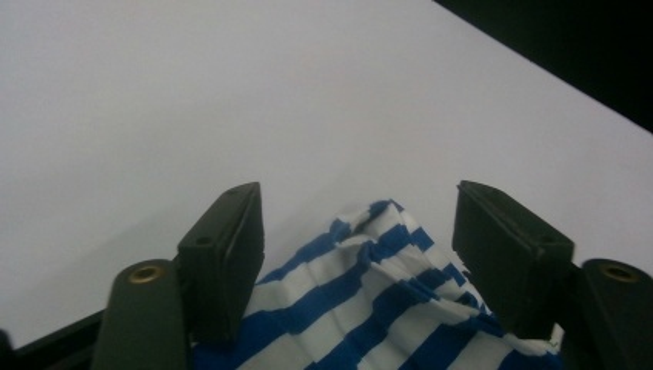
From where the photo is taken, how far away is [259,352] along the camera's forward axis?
9.1cm

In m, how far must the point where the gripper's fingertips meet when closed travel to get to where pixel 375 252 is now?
0.029

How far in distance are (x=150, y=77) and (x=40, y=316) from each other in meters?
0.123

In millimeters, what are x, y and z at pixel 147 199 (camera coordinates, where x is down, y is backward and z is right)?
(6, -137, -74)

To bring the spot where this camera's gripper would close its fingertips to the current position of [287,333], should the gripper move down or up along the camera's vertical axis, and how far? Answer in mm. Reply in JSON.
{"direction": "down", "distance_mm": 36}

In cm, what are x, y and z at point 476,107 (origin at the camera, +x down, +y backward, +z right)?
(-5.9, -25.2, 11.3)

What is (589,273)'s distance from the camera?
6.3cm

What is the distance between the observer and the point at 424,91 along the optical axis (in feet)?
0.803

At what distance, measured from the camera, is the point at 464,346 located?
0.109m

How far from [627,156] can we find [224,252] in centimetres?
33.5

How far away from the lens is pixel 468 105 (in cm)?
25.0

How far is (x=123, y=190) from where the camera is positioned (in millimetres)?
136

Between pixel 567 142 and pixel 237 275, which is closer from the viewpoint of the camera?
pixel 237 275

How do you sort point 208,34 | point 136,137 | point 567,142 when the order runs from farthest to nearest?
point 567,142
point 208,34
point 136,137

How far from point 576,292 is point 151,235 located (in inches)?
5.23

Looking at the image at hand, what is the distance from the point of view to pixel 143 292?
6.0 cm

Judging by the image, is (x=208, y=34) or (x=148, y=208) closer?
(x=148, y=208)

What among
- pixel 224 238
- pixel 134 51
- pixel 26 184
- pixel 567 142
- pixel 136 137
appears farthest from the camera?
pixel 567 142

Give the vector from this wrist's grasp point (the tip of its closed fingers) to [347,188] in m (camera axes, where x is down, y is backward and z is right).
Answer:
(-0.005, -0.055, 0.001)

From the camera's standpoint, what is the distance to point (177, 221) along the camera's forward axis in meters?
0.135

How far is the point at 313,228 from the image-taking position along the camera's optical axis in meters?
0.150

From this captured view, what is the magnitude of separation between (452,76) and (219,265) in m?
0.258

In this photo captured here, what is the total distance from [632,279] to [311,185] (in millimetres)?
122

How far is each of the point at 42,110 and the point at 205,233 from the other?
0.134 metres

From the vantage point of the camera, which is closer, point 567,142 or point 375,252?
point 375,252

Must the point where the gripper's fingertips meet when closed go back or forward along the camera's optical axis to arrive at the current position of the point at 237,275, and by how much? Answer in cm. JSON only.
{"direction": "back", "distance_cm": 3.7}

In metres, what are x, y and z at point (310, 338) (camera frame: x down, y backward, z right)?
(0.045, -0.098, -0.005)
